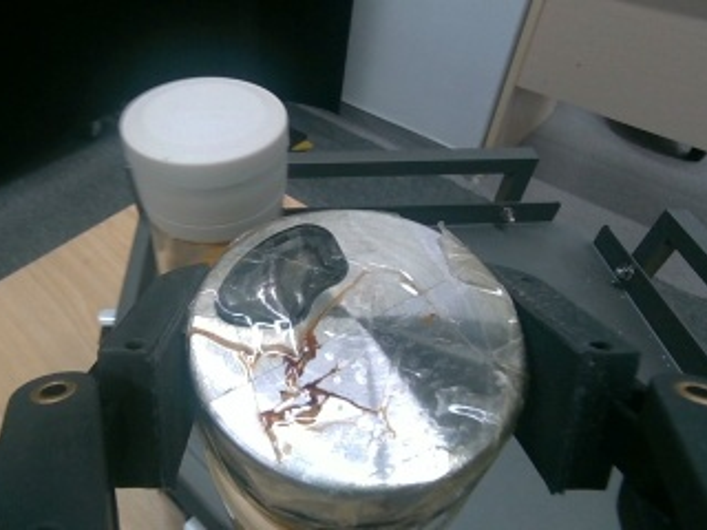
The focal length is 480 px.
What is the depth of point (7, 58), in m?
1.33
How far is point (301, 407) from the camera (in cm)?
6.6
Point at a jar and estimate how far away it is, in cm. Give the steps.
Location: (356, 365)
Opposite edges: (191, 369), (526, 369)
Span in the image = 526 - 191 = 335 px
Physical span ≈ 5.1 cm
Distance = focal length × physical span / span in the image = 480 × 5.1 / 335 = 7.3 cm
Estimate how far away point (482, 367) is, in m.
0.07
